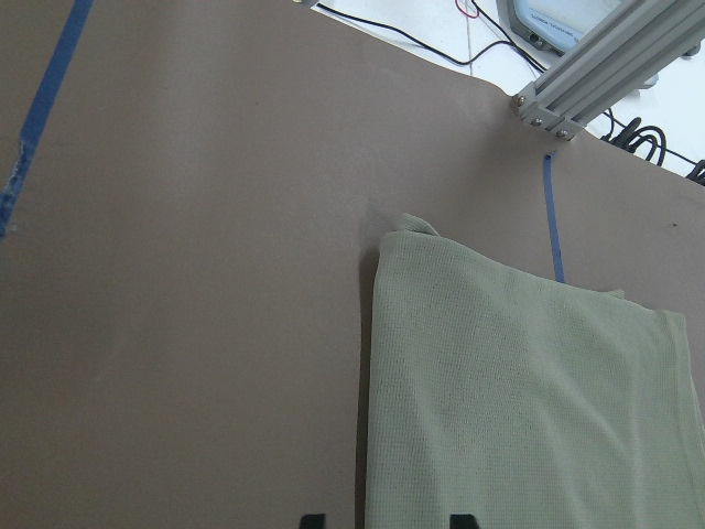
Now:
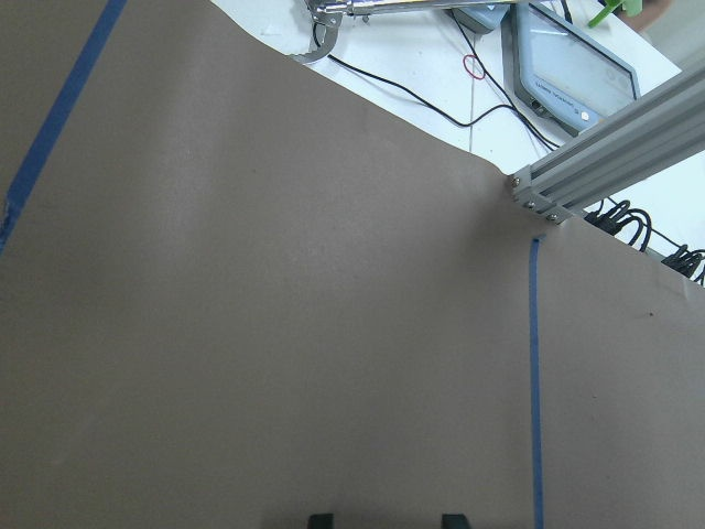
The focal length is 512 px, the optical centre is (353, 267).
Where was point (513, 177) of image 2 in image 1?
[518, 97]
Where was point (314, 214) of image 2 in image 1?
[321, 141]
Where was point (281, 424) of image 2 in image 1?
[311, 339]
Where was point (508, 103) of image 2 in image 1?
[505, 38]
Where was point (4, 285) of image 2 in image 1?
[28, 218]
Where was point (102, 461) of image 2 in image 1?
[141, 376]
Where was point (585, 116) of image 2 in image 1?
hidden
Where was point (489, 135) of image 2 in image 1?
[490, 71]
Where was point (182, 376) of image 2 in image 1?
[209, 296]
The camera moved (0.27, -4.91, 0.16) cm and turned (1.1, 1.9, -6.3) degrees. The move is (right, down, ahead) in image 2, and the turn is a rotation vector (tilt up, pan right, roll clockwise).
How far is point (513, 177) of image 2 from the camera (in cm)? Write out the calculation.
Match in image 1: (518, 97)
Lens distortion: small
Without the rotation = (518, 97) rotated by (-1.1, -1.9, 6.3) degrees = (515, 127)
Parallax in y = 127 - 177 = -50 px
Pixels from centre = 127 - 267 = -140 px
Depth = (focal length · move down - pixels from centre · move ahead) / parallax = (512 · (-4.91) - (-140) · 0.16) / (-50) = (-2513.92 - (-22.4)) / (-50) = -2491.52 / (-50) = 49.8 cm
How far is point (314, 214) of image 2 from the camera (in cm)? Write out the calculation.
Match in image 1: (321, 141)
Lens distortion: small
Without the rotation = (321, 141) rotated by (-1.1, -1.9, 6.3) degrees = (318, 147)
Parallax in y = 147 - 214 = -67 px
Pixels from centre = 147 - 267 = -120 px
Depth = (focal length · move down - pixels from centre · move ahead) / parallax = (512 · (-4.91) - (-120) · 0.16) / (-67) = (-2513.92 - (-19.2)) / (-67) = -2494.72 / (-67) = 37.2 cm
